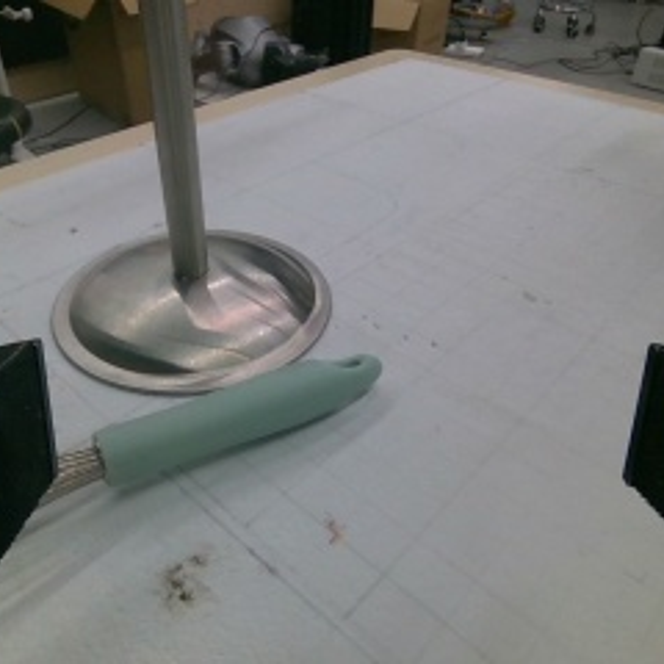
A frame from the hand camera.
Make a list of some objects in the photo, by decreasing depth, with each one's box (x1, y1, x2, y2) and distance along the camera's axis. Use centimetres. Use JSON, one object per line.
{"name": "cardboard box", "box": [44, 0, 290, 124], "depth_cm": 208.7}
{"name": "metal paper towel holder", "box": [53, 0, 332, 393], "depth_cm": 31.2}

